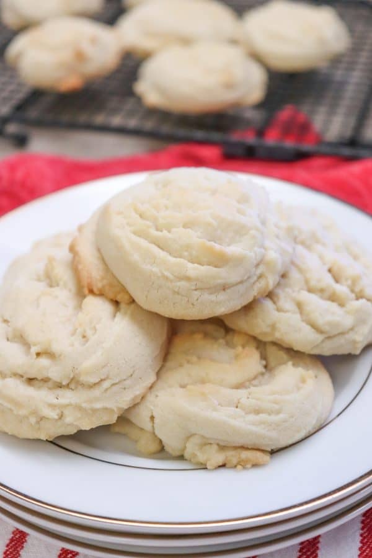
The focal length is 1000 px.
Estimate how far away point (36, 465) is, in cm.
34.0
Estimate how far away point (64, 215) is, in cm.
45.1
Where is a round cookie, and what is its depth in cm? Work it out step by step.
Location: (229, 398)
Edge pixels: (119, 418), (332, 389)
Span in the image = √((332 − 119)² + (418 − 389)²) = 215 px
True span ≈ 7.5 cm
Distance from the camera = focal length × true span ÷ span in the image = 1000 × 7.5 ÷ 215 = 34.9 cm
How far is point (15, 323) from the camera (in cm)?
35.4
